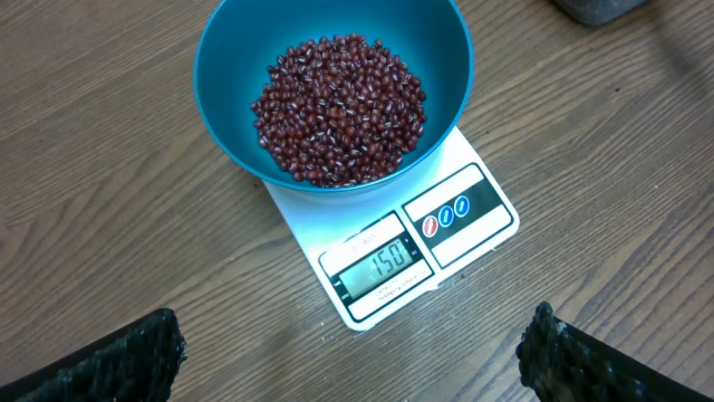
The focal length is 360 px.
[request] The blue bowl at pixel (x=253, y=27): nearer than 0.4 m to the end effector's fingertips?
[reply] yes
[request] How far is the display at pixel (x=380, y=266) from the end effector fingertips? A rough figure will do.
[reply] 7 in
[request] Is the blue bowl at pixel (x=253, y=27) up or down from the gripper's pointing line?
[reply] up
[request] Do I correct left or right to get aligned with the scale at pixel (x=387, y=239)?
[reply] right
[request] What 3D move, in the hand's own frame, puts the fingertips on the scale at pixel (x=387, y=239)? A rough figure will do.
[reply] right: 1 in, down: 3 in, forward: 6 in
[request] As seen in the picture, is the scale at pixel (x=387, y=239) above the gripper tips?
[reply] yes
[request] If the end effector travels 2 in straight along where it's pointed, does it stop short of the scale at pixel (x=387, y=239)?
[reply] yes
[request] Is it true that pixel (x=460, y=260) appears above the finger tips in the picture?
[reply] yes
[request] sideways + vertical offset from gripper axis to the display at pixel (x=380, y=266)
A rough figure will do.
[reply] right: 1 in, down: 3 in
